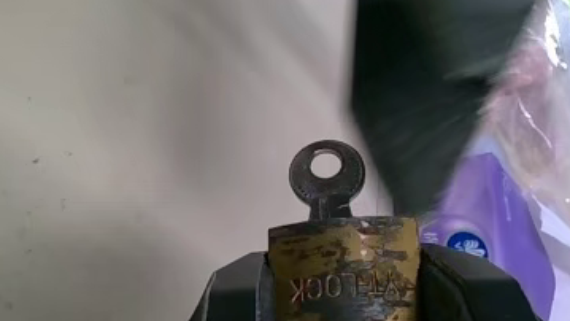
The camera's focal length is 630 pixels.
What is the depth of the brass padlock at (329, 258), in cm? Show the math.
Physical span ≈ 2.2 cm
Endpoints: (269, 261), (418, 255)
Apparent span = √((418 - 269)² + (261 - 255)²) = 149 px
Depth = focal length · physical span / apparent span = 630 · 2.2 / 149 = 9.3 cm
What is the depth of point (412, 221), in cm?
9.6
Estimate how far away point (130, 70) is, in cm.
19.1
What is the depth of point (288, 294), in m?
0.093
